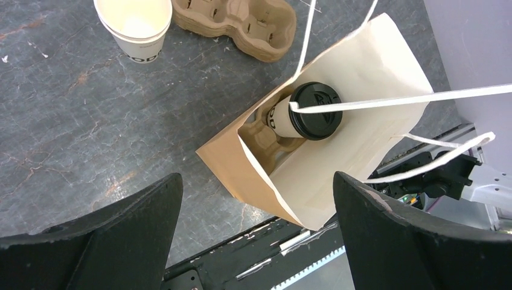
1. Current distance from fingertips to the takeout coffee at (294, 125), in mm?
That's about 246 mm.
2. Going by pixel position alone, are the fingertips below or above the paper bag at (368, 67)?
In the picture, the fingertips are below the paper bag at (368, 67).
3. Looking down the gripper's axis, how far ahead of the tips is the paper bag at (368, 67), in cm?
Around 20.1 cm to go.
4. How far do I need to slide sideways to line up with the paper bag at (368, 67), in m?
My estimate is 0.139 m to the right.
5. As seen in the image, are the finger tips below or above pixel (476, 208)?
In the image, the finger tips are above pixel (476, 208).
